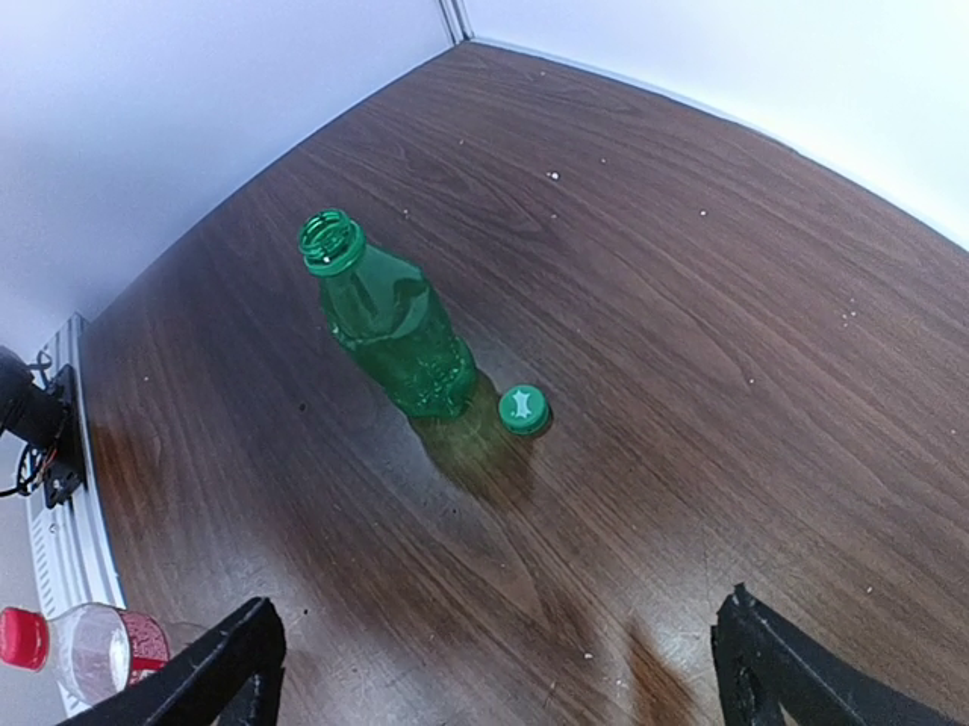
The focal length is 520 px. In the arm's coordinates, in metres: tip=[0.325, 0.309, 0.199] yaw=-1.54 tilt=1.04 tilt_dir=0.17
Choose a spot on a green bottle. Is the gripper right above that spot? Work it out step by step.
Green bottle: pixel (388, 318)
Going straight down, the gripper lands at: (582, 656)
Error right in the image ≈ -0.071 m
Error up in the image ≈ 0.153 m
Image right, in the arm's axes = (cos(yaw), sin(yaw)) = (cos(-1.54), sin(-1.54)) = (0.031, -1.000)
Image up, in the arm's axes = (-sin(yaw), cos(yaw)) = (1.000, 0.031)
Move = error right · image right + error up · image up = -0.071 · (0.031, -1.000) + 0.153 · (1.000, 0.031) = (0.151, 0.076) m
Target = tip + move = (0.325, 0.309) + (0.151, 0.076) = (0.476, 0.385) m
Length of the move = √(0.151² + 0.076²) = 0.169 m
Lined up (within 0.02 m)? 0.169 ≥ 0.02, so no
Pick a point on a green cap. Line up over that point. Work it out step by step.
Green cap: pixel (523, 407)
Going straight down, the gripper lands at: (582, 656)
Error right in the image ≈ -0.023 m
Error up in the image ≈ 0.149 m
Image right, in the arm's axes = (cos(yaw), sin(yaw)) = (cos(-1.54), sin(-1.54)) = (0.031, -1.000)
Image up, in the arm's axes = (-sin(yaw), cos(yaw)) = (1.000, 0.031)
Move = error right · image right + error up · image up = -0.023 · (0.031, -1.000) + 0.149 · (1.000, 0.031) = (0.148, 0.028) m
Target = tip + move = (0.325, 0.309) + (0.148, 0.028) = (0.473, 0.337) m
Length of the move = √(0.148² + 0.028²) = 0.151 m
Lined up before moving (within 0.02 m)? 0.151 ≥ 0.02, so no
